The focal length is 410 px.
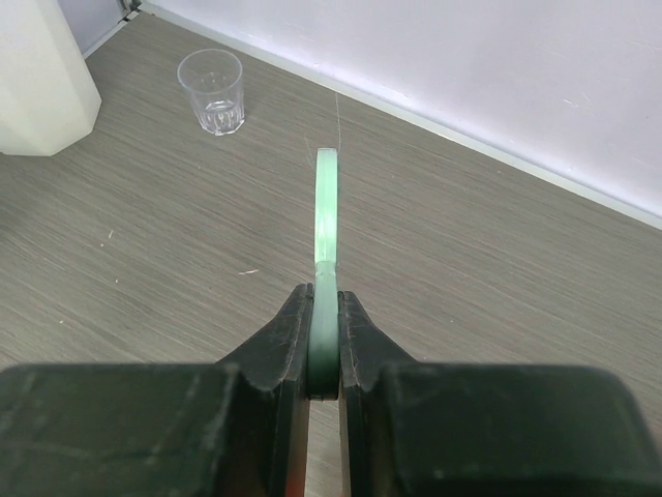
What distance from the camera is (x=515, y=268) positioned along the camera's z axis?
20.62 inches

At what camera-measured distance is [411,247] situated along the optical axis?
1.736 feet

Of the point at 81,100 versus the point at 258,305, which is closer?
the point at 258,305

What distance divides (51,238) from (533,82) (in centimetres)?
64.8

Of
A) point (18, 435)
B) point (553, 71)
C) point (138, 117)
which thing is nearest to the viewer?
point (18, 435)

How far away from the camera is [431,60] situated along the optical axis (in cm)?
56.2

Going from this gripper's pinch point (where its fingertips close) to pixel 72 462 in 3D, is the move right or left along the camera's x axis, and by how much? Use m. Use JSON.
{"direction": "left", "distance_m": 0.016}

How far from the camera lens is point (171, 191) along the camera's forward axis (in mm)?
546

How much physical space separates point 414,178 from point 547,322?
0.26 metres

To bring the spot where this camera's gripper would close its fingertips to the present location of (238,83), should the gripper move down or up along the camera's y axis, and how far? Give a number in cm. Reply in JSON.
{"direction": "up", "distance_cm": 23.3}

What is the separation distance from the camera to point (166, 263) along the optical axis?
0.50m

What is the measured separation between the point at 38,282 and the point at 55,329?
68 mm

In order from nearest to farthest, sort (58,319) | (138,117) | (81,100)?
1. (58,319)
2. (81,100)
3. (138,117)

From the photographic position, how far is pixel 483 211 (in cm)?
55.9

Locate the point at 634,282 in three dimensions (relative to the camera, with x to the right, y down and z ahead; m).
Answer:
(0.396, 0.045, 0.526)

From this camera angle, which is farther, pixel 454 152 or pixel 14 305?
pixel 454 152

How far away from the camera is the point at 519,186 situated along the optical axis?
581mm

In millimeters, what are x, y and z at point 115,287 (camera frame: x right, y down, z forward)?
(-262, 47, 485)

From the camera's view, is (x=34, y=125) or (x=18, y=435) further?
(x=34, y=125)

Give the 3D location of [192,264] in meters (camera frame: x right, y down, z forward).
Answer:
(-0.173, 0.020, 0.503)

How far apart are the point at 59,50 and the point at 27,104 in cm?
7.5

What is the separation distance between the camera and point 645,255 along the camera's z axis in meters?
0.54

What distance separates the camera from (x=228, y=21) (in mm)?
675

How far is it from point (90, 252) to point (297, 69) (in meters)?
0.41

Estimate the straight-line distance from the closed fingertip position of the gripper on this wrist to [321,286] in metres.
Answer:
0.03

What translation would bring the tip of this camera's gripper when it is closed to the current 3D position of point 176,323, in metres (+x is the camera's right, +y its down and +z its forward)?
(-0.179, 0.070, 0.320)

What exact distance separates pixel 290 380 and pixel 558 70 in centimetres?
56.4
